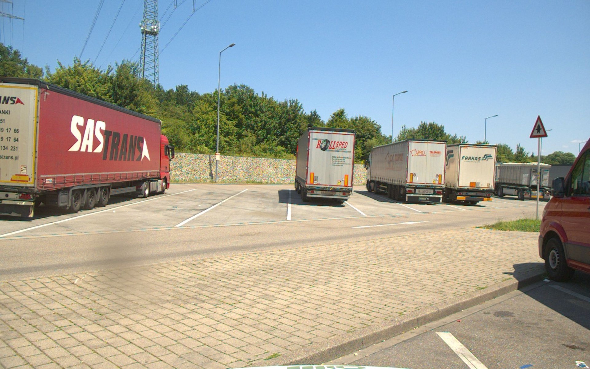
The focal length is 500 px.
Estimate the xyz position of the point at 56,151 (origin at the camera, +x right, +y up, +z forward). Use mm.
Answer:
(-7730, 903, 15727)

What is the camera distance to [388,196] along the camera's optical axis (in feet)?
123

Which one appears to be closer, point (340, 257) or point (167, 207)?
point (340, 257)

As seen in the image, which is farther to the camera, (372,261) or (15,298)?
(372,261)

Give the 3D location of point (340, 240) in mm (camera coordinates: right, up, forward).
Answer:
(1013, -1395, 12382)

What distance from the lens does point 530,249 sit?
1070 centimetres

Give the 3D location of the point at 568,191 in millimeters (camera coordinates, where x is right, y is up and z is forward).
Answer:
(4203, -143, 7776)

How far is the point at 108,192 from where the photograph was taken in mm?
20549

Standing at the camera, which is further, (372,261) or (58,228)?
(58,228)

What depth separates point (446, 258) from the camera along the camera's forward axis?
9301 mm

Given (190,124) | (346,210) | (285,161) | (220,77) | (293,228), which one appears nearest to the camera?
(293,228)

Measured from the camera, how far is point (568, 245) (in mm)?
7788

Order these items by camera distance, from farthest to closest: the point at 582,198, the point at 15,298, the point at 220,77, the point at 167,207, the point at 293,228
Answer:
the point at 220,77 > the point at 167,207 > the point at 293,228 > the point at 582,198 > the point at 15,298

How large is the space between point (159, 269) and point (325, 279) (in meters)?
2.47

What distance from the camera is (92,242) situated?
450 inches

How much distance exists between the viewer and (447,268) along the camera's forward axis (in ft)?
27.1

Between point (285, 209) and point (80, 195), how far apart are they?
906 cm

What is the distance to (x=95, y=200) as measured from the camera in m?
19.2

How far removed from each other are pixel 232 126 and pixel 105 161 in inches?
1336

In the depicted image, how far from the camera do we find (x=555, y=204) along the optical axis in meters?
8.29

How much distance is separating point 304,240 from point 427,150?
72.4 ft

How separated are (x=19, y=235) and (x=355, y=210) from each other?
15442 mm

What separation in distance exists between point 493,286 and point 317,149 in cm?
1988
